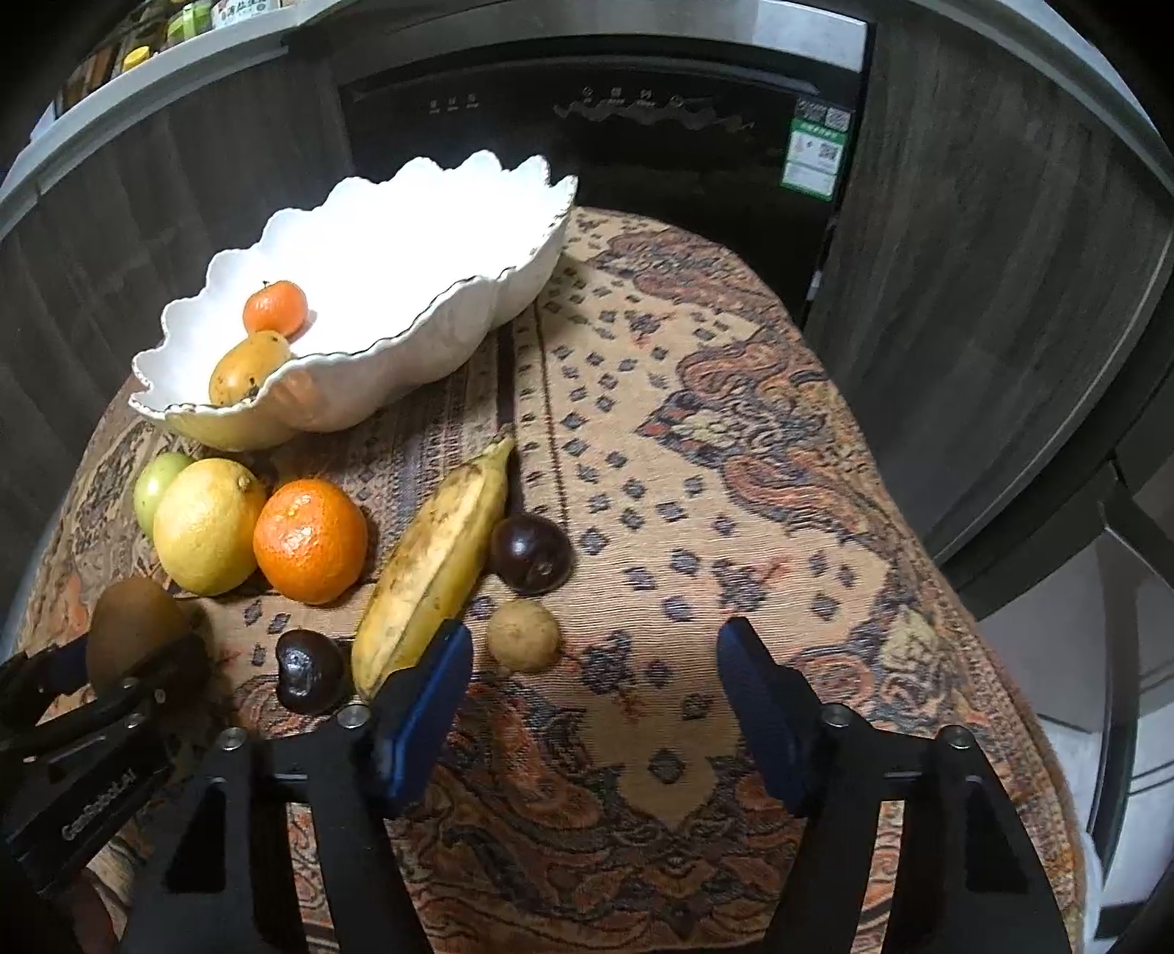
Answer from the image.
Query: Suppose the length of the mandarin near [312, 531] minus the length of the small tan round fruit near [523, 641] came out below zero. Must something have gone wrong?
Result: yes
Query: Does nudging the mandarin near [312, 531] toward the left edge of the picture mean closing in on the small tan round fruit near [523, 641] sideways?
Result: no
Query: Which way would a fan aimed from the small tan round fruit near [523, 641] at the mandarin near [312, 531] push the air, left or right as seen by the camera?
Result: left
